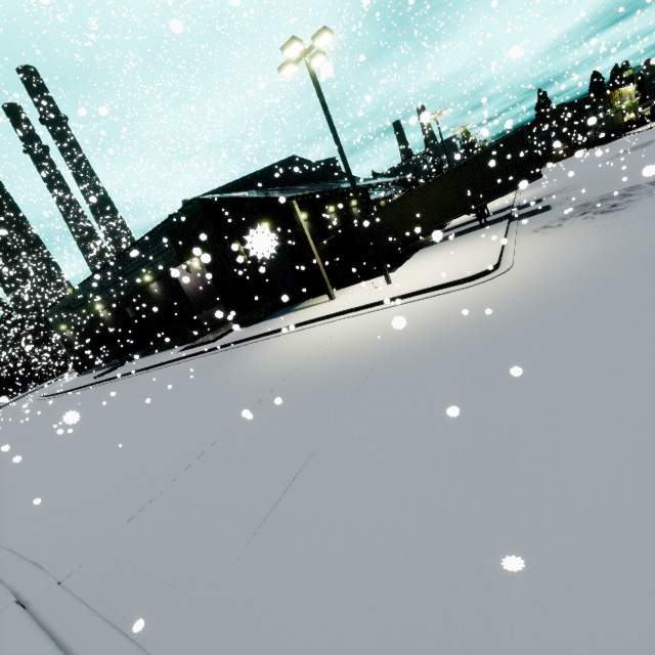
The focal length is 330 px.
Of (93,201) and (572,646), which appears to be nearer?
(572,646)

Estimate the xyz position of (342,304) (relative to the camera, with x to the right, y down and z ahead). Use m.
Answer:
(0.68, -1.05, 14.94)

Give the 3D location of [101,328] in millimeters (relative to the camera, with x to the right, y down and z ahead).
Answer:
(-21006, 48, 30484)

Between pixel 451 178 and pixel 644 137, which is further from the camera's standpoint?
pixel 644 137

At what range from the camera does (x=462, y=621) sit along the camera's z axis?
254 centimetres

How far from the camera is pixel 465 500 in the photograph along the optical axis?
3.48 m

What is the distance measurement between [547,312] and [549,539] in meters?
5.22

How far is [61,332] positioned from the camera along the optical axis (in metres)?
35.2

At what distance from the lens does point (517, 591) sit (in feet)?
8.45

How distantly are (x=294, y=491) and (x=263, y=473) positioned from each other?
93 cm

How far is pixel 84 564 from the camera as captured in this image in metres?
5.10

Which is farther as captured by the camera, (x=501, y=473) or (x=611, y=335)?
(x=611, y=335)

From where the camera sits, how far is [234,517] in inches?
185

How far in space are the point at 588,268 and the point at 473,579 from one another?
8250 millimetres

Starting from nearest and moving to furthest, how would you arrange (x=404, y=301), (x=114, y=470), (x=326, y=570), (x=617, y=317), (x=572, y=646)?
1. (x=572, y=646)
2. (x=326, y=570)
3. (x=617, y=317)
4. (x=114, y=470)
5. (x=404, y=301)

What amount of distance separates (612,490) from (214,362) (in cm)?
1493

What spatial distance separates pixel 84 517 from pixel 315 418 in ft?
16.4

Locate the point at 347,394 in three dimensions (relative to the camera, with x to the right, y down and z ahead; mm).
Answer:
(423, 1419, 6934)

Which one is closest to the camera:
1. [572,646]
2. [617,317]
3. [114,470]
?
[572,646]

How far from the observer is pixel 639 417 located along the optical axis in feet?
11.8

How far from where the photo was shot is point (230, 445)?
6.88 meters

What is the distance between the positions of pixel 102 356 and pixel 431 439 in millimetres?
35337

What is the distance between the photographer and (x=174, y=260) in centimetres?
2167
